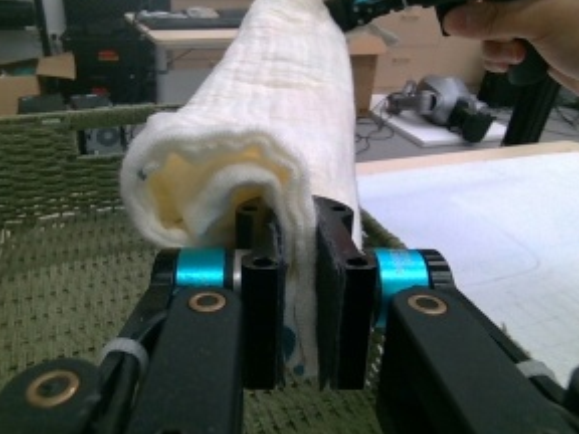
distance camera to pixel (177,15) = 165.9 cm
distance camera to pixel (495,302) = 40.9 cm
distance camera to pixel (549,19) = 26.4 cm
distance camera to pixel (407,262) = 8.5 cm
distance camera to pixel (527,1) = 26.6 cm
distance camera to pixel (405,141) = 252.3 cm
